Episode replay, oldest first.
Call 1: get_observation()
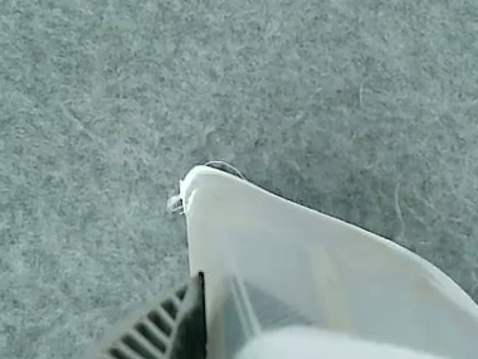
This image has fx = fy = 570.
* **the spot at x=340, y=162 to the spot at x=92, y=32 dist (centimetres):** 15
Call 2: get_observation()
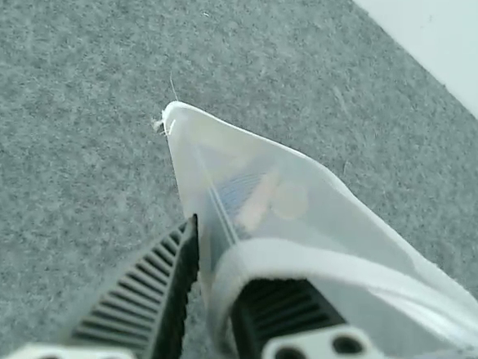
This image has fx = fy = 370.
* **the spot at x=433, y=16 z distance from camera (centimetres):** 38
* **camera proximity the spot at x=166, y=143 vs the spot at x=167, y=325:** spot at x=167, y=325
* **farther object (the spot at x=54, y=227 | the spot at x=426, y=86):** spot at x=426, y=86
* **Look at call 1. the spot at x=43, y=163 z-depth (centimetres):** 28
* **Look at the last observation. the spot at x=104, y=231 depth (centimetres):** 25
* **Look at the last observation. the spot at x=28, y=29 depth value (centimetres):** 27
